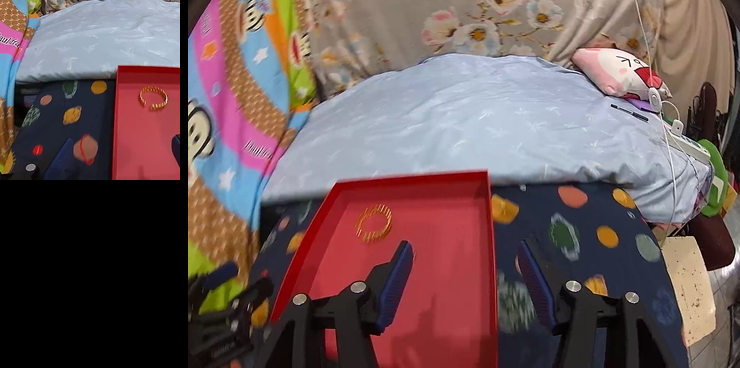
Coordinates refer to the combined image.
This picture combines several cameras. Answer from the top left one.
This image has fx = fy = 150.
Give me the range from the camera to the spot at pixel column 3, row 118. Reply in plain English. Along the camera's viewing axis, the spot at pixel column 3, row 118 is 281 millimetres out.
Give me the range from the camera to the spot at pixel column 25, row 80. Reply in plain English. Along the camera's viewing axis, the spot at pixel column 25, row 80 is 348 millimetres out.
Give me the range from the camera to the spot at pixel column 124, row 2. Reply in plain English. Along the camera's viewing axis, the spot at pixel column 124, row 2 is 807 millimetres out.
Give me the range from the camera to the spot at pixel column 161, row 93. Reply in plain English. Along the camera's viewing axis, the spot at pixel column 161, row 93 is 276 millimetres out.
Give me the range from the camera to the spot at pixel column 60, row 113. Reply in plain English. Along the camera's viewing axis, the spot at pixel column 60, row 113 is 287 millimetres out.
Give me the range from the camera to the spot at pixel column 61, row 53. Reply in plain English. Along the camera's viewing axis, the spot at pixel column 61, row 53 is 387 millimetres out.
